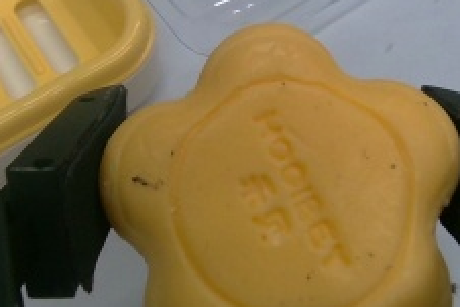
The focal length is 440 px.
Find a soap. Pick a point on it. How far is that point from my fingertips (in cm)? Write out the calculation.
Where the fingertips would meet: at (265, 119), depth ≈ 11.4 cm
Soap: at (279, 175), depth ≈ 6.6 cm
Forward = object depth - fingertip depth = 6.6 - 11.4 = -4.8 cm
Right of the fingertips ≈ -0.2 cm
Down from the fingertips ≈ 0.5 cm
Total distance = √(forward² + right² + down²) = √((-4.8)² + (-0.2)² + 0.5²) = 4.8 cm
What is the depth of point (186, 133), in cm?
7.1
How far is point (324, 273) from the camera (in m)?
0.061
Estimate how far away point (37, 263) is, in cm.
6.8
